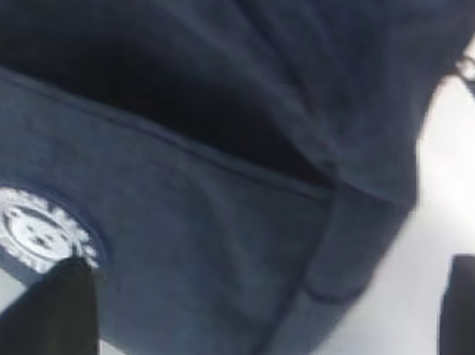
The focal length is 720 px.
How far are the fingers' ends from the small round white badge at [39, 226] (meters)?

approx 0.085 m

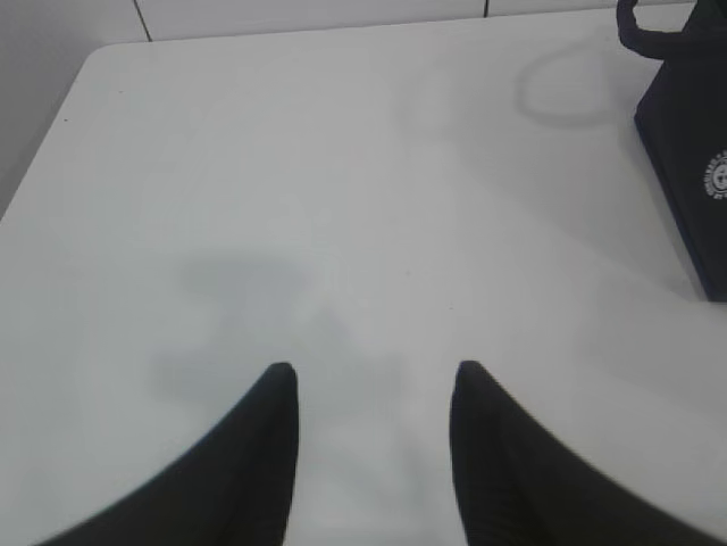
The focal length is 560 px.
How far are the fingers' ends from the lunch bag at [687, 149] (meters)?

approx 0.420 m

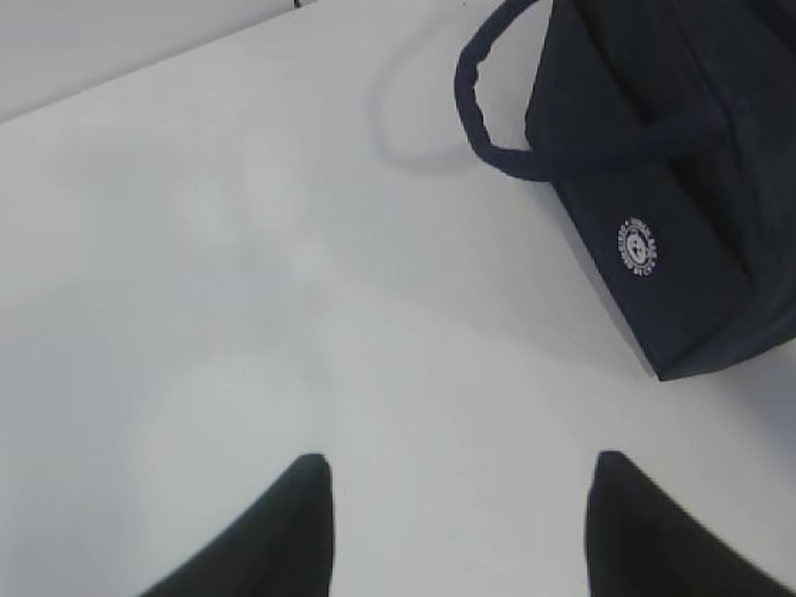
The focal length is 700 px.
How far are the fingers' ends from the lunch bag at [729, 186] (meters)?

approx 0.248 m

